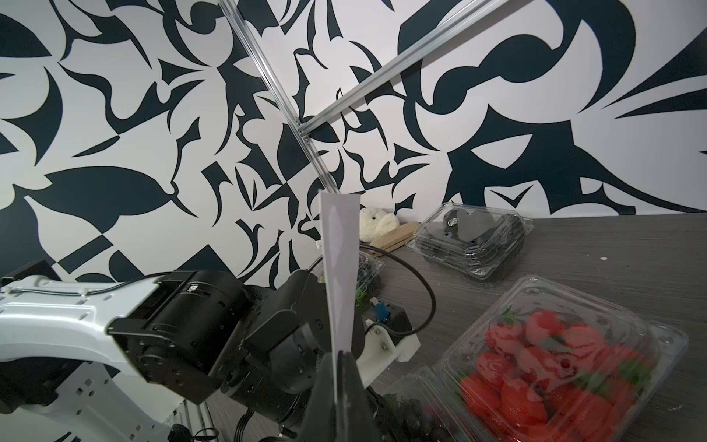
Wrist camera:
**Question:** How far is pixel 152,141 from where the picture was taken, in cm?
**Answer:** 65.6 cm

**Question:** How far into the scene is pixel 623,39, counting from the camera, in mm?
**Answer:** 349 mm

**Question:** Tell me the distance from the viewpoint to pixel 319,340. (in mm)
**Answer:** 157 mm

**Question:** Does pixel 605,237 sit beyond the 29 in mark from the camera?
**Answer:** No

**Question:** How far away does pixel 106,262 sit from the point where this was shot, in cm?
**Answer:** 60.2 cm

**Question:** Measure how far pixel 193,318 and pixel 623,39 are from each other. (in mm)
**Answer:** 618 mm

